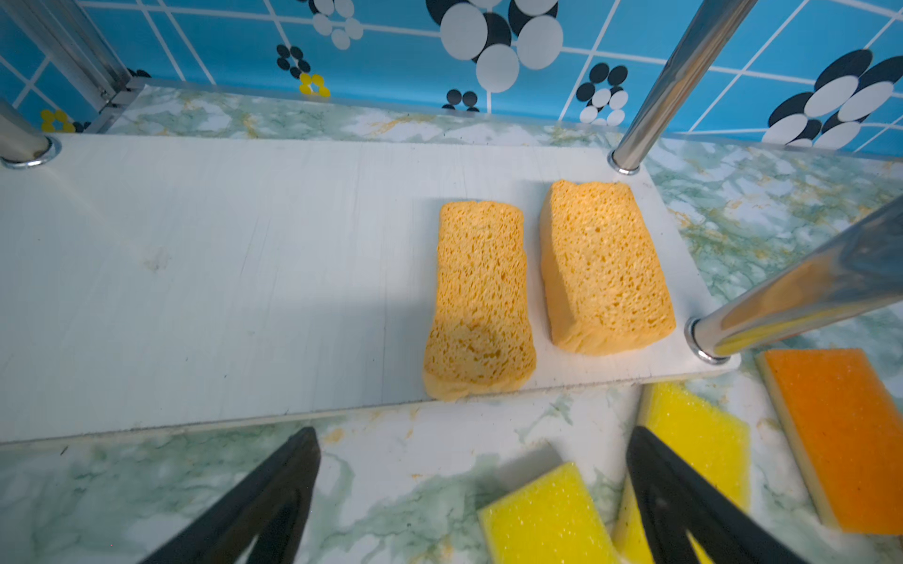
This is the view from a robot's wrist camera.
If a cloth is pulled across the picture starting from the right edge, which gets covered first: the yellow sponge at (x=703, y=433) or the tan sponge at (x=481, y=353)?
the yellow sponge
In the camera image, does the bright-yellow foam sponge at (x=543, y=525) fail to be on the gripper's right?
no
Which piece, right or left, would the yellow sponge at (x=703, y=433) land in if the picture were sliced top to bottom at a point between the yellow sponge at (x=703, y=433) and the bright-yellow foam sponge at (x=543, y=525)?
right
